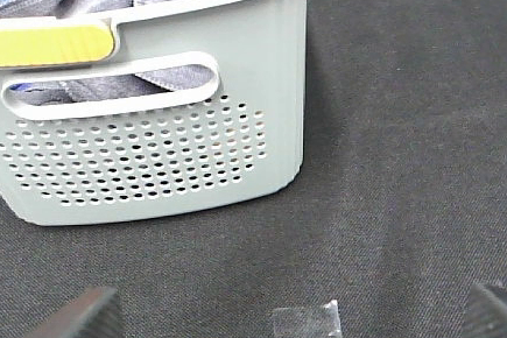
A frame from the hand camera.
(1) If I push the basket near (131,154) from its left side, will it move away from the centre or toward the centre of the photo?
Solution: Toward the centre
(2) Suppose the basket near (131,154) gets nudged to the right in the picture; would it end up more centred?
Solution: Yes
